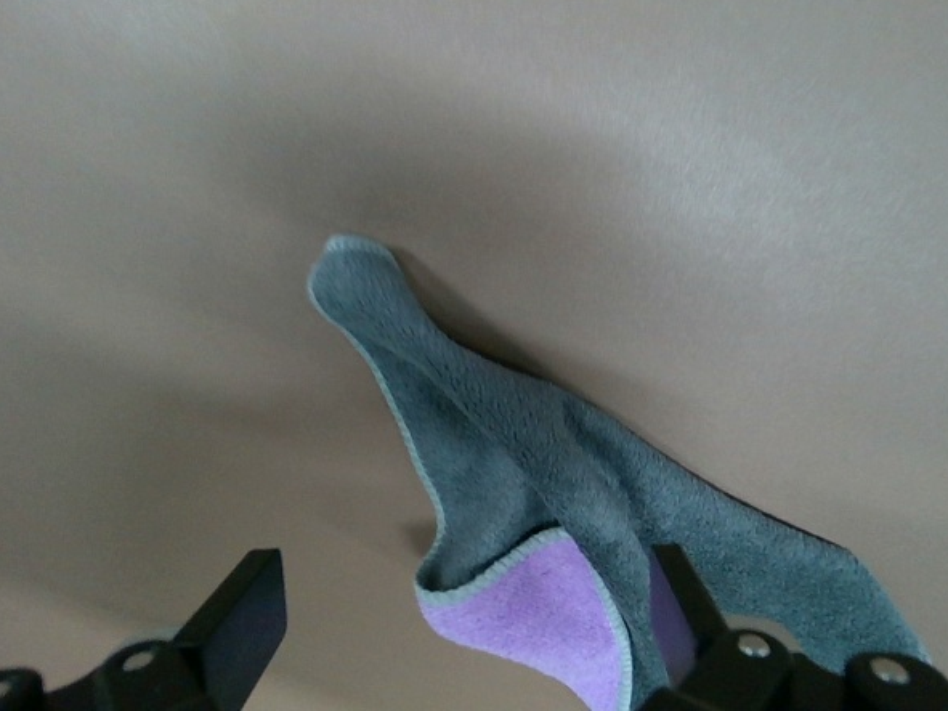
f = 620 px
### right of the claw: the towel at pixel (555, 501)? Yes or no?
yes

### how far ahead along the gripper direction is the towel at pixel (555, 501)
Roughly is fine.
5 centimetres

